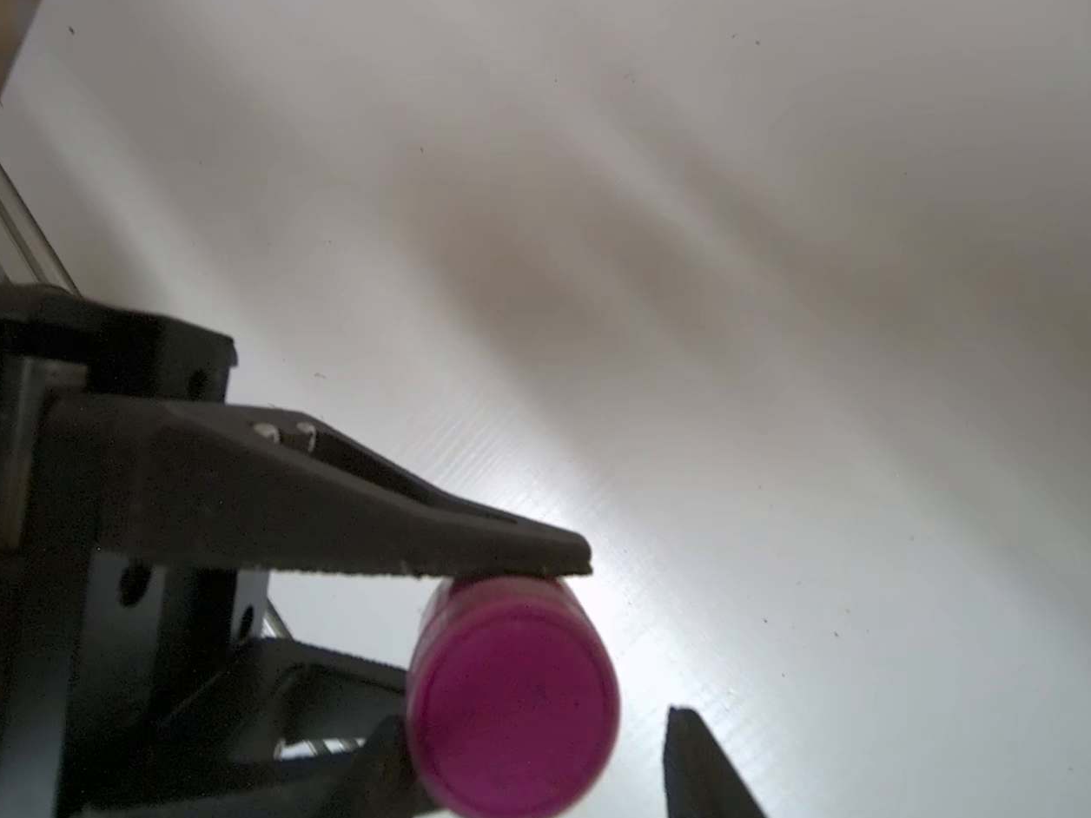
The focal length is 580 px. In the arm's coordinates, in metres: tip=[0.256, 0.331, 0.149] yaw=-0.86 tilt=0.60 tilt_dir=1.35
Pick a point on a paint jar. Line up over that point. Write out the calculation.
Paint jar: at (514, 701)
Where the gripper would land: (525, 754)
Offset right in the image ~ 0.001 m
Offset up in the image ~ 0.010 m
Image right, in the arm's axes = (cos(yaw), sin(yaw)) = (cos(-0.86), sin(-0.86)) = (0.652, -0.758)
Image up, in the arm's axes = (-sin(yaw), cos(yaw)) = (0.758, 0.652)
Move = offset right * image right + offset up * image up = 0.001 * (0.652, -0.758) + 0.010 * (0.758, 0.652) = (0.008, 0.006) m
New position = tip + move = (0.256, 0.331) + (0.008, 0.006) = (0.264, 0.337) m
Distance to move = sqrt(0.008**2 + 0.006**2) = 0.010 m
Lined up before the move (within 0.02 m)? 0.010 < 0.02, so yes
